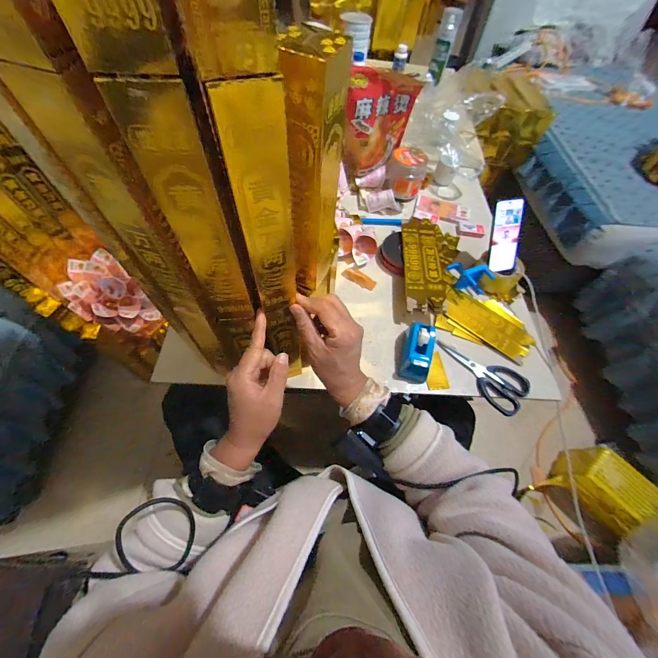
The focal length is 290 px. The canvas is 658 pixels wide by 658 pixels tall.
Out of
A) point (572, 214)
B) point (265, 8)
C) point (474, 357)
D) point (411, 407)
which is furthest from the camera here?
point (572, 214)

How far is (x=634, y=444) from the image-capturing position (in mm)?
1051

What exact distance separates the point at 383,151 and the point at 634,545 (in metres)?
1.08

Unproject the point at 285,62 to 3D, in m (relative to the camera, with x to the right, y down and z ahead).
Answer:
(-0.028, -0.175, 0.192)

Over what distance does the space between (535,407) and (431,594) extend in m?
0.95

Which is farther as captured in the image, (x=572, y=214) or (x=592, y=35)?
(x=592, y=35)

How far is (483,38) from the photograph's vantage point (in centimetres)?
170.1

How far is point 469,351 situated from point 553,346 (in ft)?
2.86

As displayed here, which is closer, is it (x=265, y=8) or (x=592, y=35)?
(x=265, y=8)

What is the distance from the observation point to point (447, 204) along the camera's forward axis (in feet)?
2.73

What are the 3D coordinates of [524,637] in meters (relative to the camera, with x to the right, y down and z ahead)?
(0.116, 0.184, 0.174)

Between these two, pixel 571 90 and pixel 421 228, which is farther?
pixel 571 90

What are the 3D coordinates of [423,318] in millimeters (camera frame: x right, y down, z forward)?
(209, -24, 643)

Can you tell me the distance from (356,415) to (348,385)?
0.04m

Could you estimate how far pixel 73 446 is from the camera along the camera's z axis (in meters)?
0.90

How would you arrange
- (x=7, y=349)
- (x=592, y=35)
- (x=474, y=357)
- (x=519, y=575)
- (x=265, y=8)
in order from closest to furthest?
1. (x=265, y=8)
2. (x=519, y=575)
3. (x=474, y=357)
4. (x=7, y=349)
5. (x=592, y=35)

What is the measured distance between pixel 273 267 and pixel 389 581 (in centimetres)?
27.8

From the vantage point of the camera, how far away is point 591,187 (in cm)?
108.1

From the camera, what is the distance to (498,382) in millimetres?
577

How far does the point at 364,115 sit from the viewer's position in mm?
710

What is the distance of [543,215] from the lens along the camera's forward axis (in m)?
1.25

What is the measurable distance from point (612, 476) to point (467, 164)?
3.291 ft

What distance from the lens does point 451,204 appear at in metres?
0.83
